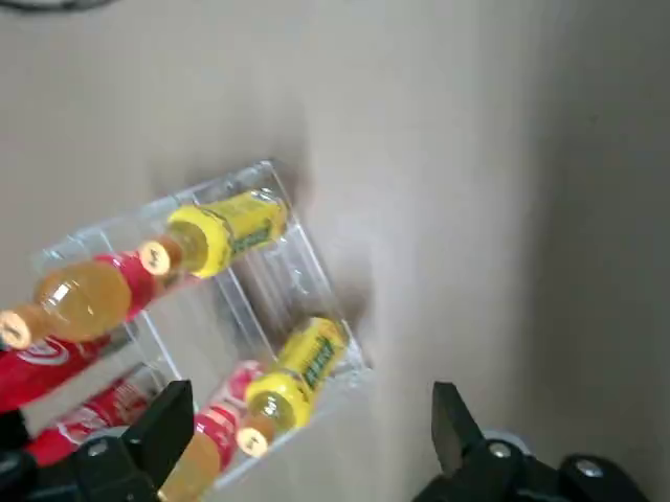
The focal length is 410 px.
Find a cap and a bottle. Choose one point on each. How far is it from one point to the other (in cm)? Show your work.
Cap: at (24, 324), depth ≈ 28.7 cm
Bottle: at (205, 235), depth ≈ 36.6 cm
Difference in the image plane ≈ 12.4 cm
Depth difference = 36.6 − 28.7 = 7.9 cm
Total distance = √(difference in the image plane² + depth difference²) = √(12.4² + 7.9²) = 14.7 cm
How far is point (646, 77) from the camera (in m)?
0.390
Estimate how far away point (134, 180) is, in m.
0.582
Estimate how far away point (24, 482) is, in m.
0.090
